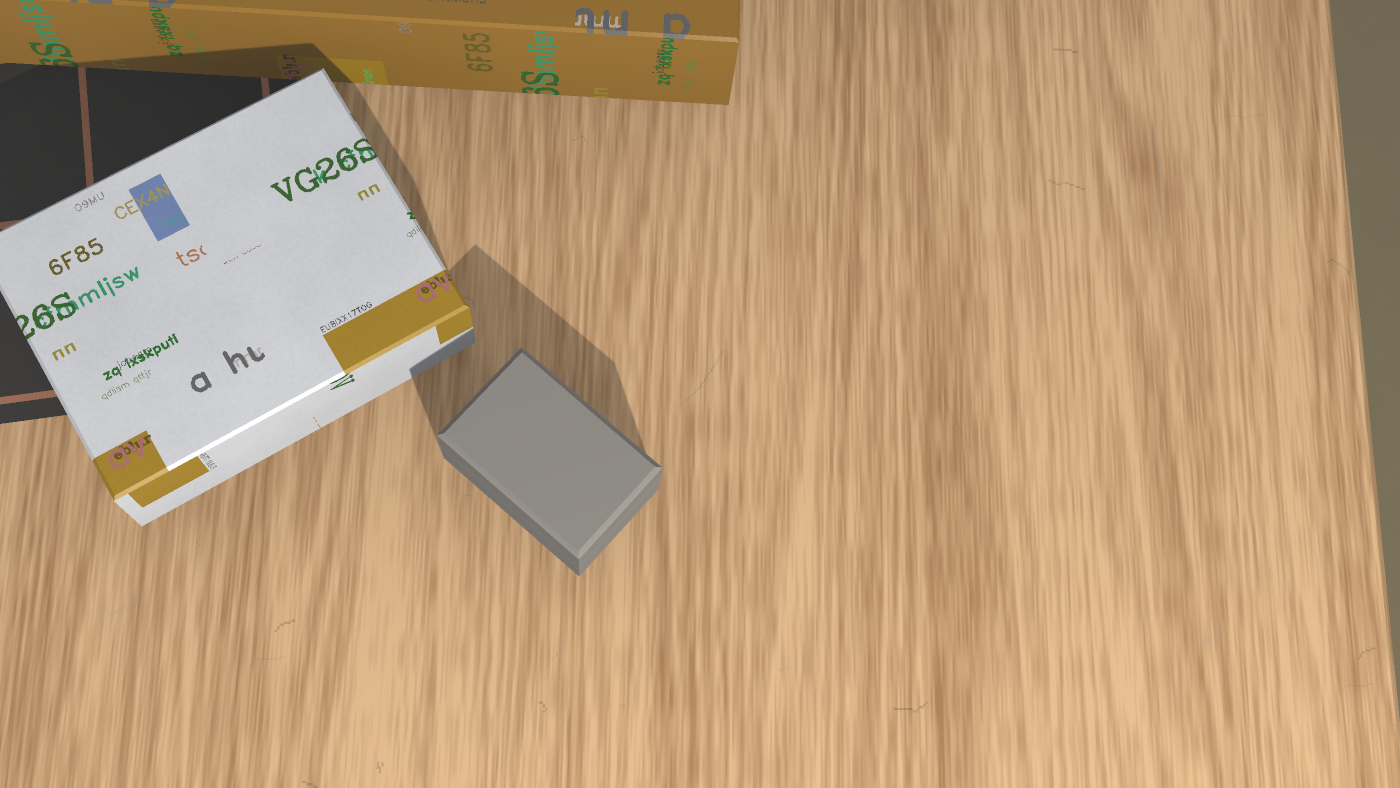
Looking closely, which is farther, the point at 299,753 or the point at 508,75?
the point at 508,75

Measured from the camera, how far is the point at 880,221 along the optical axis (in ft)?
1.462

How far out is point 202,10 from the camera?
414 millimetres

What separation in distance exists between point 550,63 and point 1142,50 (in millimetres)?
155

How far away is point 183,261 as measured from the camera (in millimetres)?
403

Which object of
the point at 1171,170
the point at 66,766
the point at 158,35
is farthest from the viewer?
the point at 1171,170

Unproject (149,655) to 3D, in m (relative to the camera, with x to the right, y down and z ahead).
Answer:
(-0.125, 0.059, 0.404)

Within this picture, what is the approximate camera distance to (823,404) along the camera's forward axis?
43.1 cm

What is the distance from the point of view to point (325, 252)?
40.6cm

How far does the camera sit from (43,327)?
0.396 m

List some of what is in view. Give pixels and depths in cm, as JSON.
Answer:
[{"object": "block", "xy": [550, 461], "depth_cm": 40.0}]

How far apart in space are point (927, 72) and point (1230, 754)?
184 millimetres

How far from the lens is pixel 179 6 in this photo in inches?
16.26

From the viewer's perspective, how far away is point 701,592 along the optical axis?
1.364 feet

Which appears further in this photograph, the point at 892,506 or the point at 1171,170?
the point at 1171,170

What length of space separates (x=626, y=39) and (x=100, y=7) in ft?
0.401

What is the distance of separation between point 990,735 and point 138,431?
204 mm

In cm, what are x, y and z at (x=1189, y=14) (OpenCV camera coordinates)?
(12.9, -10.0, 46.8)
